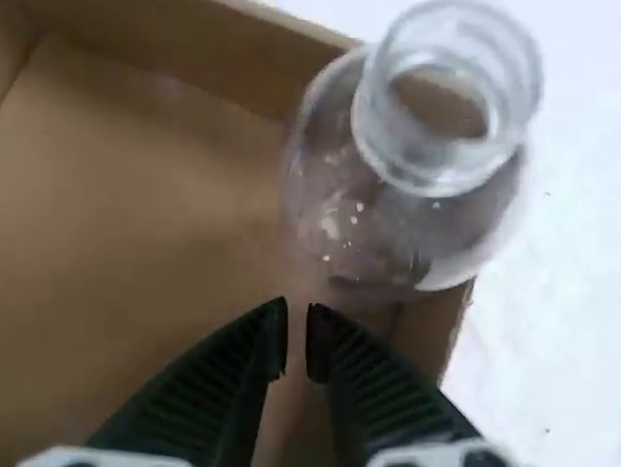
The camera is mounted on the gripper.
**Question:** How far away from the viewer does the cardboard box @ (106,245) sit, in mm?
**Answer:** 162 millimeters.

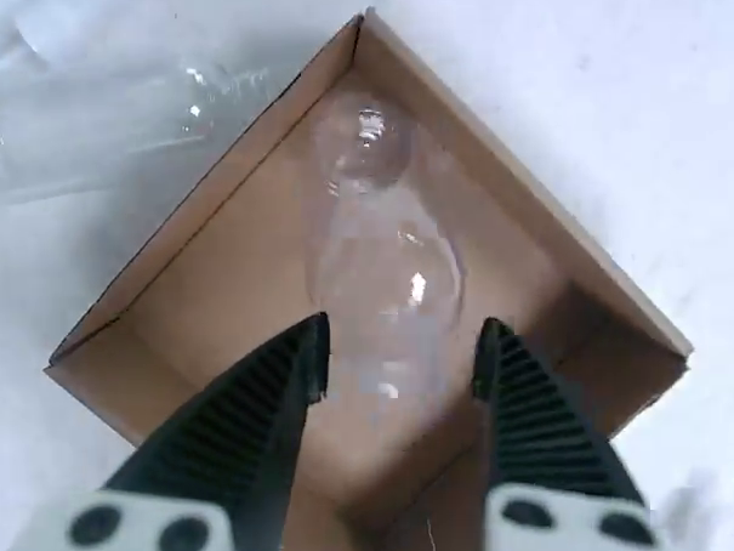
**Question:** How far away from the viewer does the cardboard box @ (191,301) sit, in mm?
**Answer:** 227 millimeters.

